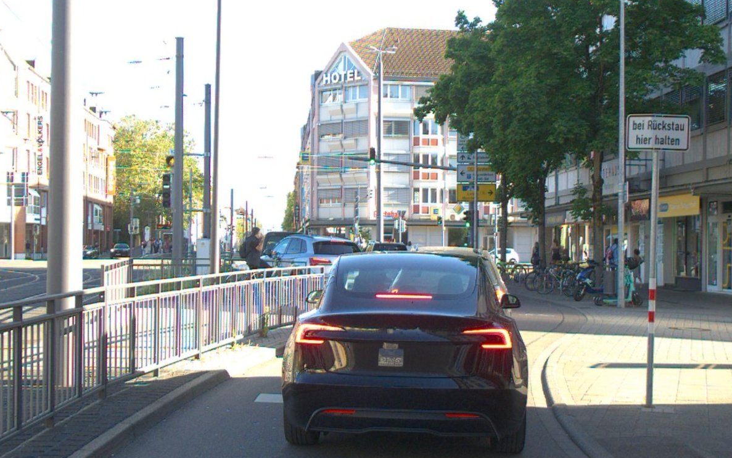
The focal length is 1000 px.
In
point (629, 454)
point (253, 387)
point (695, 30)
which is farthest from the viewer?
point (695, 30)

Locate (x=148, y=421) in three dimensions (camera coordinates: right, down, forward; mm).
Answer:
(-1732, 1466, 7889)

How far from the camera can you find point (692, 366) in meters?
12.8

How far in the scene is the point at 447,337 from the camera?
680 centimetres

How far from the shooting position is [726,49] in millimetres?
31970

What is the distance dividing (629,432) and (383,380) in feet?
8.13

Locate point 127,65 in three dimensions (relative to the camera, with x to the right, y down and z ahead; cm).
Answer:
(-618, -403, 2567)

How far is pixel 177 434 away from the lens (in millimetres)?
7877

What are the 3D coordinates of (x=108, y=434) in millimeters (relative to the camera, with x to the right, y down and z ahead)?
(-1891, 1434, 7237)

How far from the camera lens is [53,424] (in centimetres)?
736

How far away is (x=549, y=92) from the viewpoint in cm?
3100

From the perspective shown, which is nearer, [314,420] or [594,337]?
[314,420]

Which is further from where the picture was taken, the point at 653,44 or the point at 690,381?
the point at 653,44

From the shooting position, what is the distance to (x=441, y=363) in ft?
22.3

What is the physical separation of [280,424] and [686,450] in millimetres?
3273

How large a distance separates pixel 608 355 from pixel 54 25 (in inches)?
335

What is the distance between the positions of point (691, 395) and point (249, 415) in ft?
14.9

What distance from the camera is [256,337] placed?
14251mm

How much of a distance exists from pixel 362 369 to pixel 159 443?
176cm

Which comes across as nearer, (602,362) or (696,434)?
(696,434)

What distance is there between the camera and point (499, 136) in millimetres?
30394

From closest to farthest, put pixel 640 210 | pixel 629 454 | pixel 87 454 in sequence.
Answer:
pixel 87 454
pixel 629 454
pixel 640 210

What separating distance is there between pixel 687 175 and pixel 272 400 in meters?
28.3
